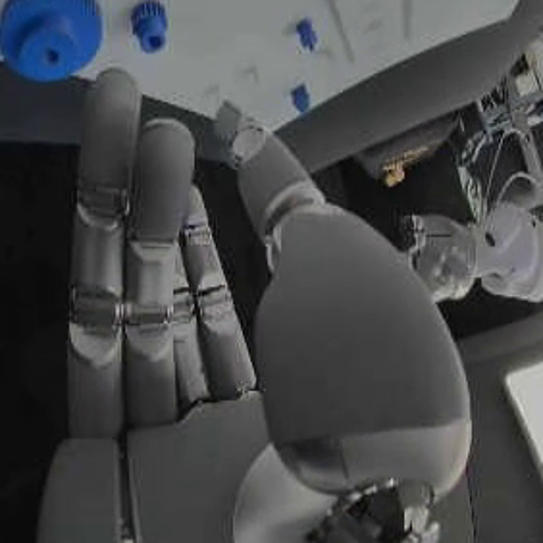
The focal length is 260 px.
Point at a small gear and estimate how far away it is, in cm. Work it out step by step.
Position in the image: (151, 25)
Edges: (149, 0), (149, 52)
Apparent span = 52 − 0 = 52 px
Real span ≈ 2.6 cm
Depth = focal length × real span ÷ apparent span = 260 × 2.6 ÷ 52 = 13.0 cm
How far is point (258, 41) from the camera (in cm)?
18.7
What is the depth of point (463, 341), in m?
2.174
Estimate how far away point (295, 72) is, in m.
0.243
